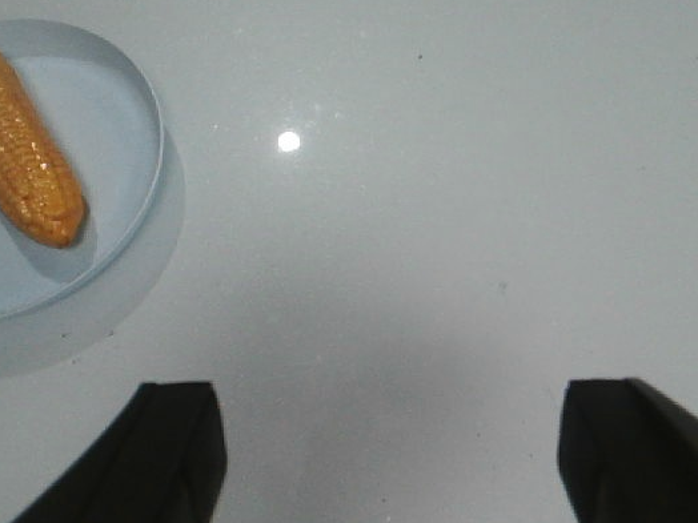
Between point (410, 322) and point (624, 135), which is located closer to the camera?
point (410, 322)

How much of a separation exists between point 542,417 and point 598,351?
0.143ft

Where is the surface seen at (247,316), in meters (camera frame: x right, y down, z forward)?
(-0.052, 0.028, 0.335)

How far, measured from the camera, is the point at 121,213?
35.8 cm

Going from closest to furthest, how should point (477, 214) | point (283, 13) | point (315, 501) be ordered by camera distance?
point (315, 501)
point (477, 214)
point (283, 13)

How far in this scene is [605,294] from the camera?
0.329 m

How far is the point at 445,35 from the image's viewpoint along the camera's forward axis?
0.392m

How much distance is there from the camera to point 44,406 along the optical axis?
0.325 metres

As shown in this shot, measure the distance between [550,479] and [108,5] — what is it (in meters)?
0.370

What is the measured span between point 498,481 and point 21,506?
0.219 meters

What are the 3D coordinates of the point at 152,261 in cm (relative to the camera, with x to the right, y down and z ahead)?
(-10.3, 0.0, 34.9)

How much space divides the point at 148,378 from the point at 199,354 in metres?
0.026

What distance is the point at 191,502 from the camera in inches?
3.65

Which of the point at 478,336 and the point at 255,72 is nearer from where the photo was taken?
the point at 478,336

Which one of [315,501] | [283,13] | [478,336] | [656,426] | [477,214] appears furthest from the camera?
[283,13]

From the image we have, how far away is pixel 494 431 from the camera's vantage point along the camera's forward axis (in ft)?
1.015

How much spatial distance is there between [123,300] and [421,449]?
168 mm

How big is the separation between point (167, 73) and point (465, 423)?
0.855 feet

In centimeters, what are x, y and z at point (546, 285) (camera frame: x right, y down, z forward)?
(10.1, 1.2, 33.3)

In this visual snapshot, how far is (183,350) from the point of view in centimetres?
33.1

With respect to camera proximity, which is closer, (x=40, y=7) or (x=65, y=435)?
(x=65, y=435)

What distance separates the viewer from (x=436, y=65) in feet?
1.260

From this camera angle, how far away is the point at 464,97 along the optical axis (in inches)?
14.78
